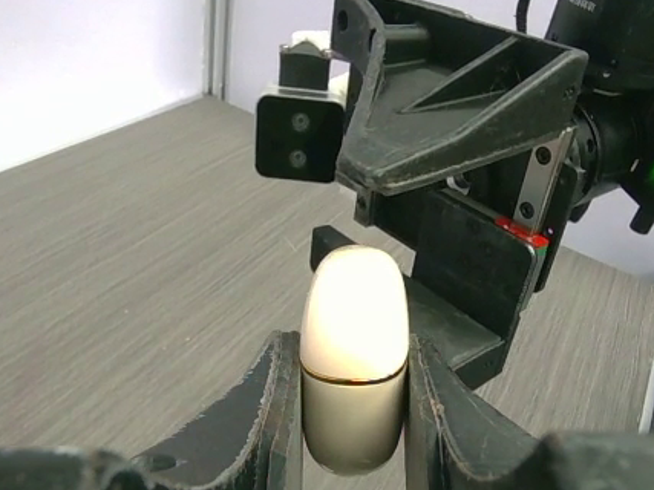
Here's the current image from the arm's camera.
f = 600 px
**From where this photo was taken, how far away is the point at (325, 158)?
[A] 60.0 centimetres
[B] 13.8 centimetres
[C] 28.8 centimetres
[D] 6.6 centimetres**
[C] 28.8 centimetres

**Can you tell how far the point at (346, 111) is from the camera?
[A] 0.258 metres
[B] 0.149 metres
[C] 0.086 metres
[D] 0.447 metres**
[A] 0.258 metres

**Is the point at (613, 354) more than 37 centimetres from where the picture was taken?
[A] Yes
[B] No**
[A] Yes

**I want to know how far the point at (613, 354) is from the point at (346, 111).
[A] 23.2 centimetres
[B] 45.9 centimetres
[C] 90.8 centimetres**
[B] 45.9 centimetres

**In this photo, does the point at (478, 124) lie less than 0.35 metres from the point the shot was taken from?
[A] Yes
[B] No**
[A] Yes

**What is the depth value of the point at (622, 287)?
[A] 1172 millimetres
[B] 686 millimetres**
[B] 686 millimetres

